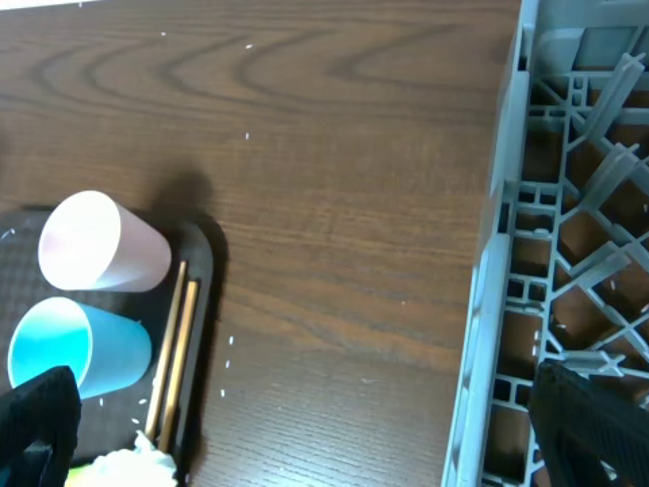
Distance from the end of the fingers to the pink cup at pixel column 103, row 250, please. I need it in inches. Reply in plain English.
The pink cup at pixel column 103, row 250 is located 11.2 inches from the end effector's fingertips.
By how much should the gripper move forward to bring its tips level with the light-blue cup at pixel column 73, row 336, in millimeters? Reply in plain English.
The light-blue cup at pixel column 73, row 336 lies ahead of the gripper tips, along the gripper axis, by 216 millimeters.
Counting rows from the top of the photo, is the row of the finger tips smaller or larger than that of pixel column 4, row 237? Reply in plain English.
The row number is larger for the finger tips.
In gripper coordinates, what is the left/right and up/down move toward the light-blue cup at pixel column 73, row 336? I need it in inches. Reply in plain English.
To line the gripper up with the light-blue cup at pixel column 73, row 336 in its own frame, it should move 7.5 inches to the left and 5.7 inches down.
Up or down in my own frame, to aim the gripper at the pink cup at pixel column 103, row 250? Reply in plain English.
To aim directly at the pink cup at pixel column 103, row 250, the end effector must shift, in its own frame, down.
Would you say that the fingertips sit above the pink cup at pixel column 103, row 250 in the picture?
No.
